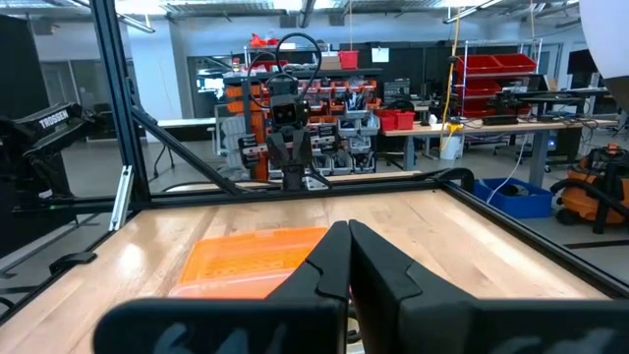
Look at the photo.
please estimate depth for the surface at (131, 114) approximately 0.683 m
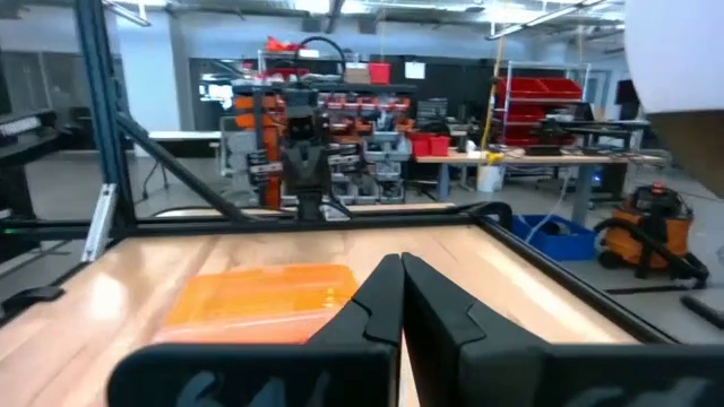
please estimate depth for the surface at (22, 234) approximately 0.678 m
